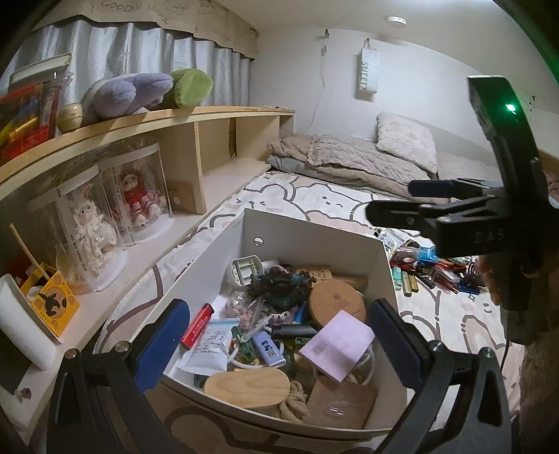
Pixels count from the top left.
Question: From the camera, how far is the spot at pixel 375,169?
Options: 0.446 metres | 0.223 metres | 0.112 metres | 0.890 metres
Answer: 0.890 metres

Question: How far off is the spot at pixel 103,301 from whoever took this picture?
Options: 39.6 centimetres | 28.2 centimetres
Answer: 28.2 centimetres

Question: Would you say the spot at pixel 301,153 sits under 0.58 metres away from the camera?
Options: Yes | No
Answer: No

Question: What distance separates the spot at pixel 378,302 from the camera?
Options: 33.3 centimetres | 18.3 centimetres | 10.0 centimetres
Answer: 10.0 centimetres

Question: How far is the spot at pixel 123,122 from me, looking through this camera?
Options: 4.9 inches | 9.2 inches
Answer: 9.2 inches

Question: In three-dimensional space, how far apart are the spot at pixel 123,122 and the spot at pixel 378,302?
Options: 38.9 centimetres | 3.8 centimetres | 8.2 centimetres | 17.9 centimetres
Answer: 38.9 centimetres

